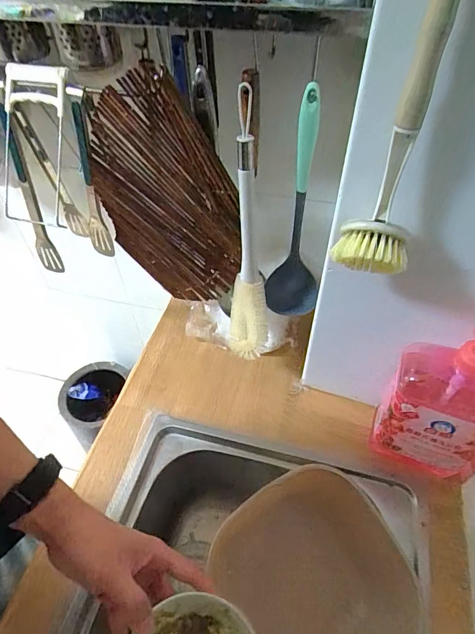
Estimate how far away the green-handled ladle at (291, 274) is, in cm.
51.8
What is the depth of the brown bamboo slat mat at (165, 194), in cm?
54.7
